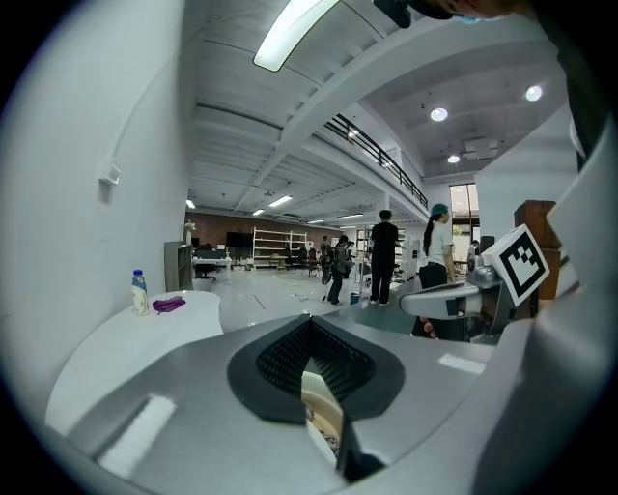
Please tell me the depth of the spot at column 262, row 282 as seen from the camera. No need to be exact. ~453 centimetres
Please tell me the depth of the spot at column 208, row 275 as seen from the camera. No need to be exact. ~443 centimetres
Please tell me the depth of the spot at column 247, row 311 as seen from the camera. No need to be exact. ~254 centimetres
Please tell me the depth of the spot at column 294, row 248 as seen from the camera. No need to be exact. ~592 centimetres
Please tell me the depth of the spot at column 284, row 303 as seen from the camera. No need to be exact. ~311 centimetres
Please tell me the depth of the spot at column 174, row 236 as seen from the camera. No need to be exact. ~142 centimetres
